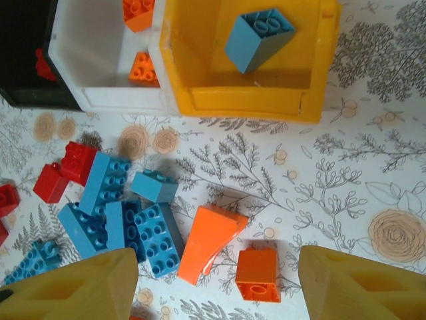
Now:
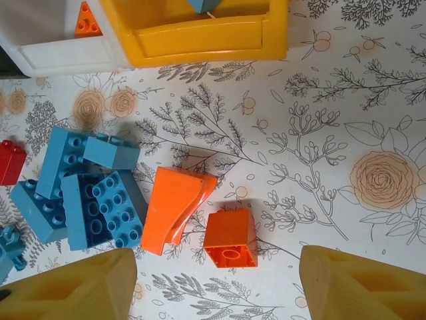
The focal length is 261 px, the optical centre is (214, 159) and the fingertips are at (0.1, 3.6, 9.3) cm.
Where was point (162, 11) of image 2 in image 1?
[208, 67]
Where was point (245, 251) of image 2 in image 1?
[272, 288]
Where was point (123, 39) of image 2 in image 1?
[178, 94]
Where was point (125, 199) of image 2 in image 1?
[164, 230]
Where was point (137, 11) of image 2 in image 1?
[191, 70]
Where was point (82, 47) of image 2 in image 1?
[140, 95]
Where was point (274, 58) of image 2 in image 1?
[308, 123]
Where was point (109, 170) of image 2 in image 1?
[151, 202]
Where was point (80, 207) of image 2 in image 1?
[122, 232]
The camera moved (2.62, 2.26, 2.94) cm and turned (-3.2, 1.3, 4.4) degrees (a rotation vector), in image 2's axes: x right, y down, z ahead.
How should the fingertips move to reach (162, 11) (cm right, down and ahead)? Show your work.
Match in image 1: (208, 67)
Lens distortion: small
With the camera's turn undone = (208, 67) rotated by (3.2, -1.3, -4.4) degrees = (194, 51)
Parallax in y = 51 − 11 = 40 px
Pixels from centre = 51 − 159 = -108 px
Depth = (focal length × move down − pixels from centre × move ahead) ÷ parallax = (261 × 2.26 − (-108) × 2.94) ÷ 40 = (589.86 − (-317.52)) ÷ 40 = 907.38 ÷ 40 = 22.7 cm
Right of the camera ≈ -4.7 cm
Down from the camera ≈ -13.0 cm
From the fingertips = (right, down, depth) − fingertips = (-4.7, -13.0, 22.7) − (0.1, 3.6, 9.3) = (-4.8, -16.6, 13.4) cm
Would the fingertips close on that exact spot? no
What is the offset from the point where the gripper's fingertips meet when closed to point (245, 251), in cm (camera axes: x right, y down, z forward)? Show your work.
Match in image 1: (272, 288)
Lens distortion: small
With the camera's turn undone = (272, 288) rotated by (3.2, -1.3, -4.4) degrees = (273, 265)
Parallax in x = 273 − 245 = 28 px
Pixels from centre = 273 − 214 = 59 px
Depth = (focal length × move right − pixels from centre × move ahead) ÷ parallax = (261 × 2.62 − 59 × 2.94) ÷ 28 = (683.82 − 173.46) ÷ 28 = 510.36 ÷ 28 = 18.2 cm
Right of the camera = (x − centre x) × depth ÷ focal length = (245 − 214) × 18.2 ÷ 261 = 2.2 cm
Down from the camera = (y − centre y) × depth ÷ focal length = (251 − 159) × 18.2 ÷ 261 = 6.4 cm
From the fingertips = (right, down, depth) − fingertips = (2.2, 6.4, 18.2) − (0.1, 3.6, 9.3) = (2.1, 2.8, 8.9) cm
Would the fingertips close on that exact spot? no
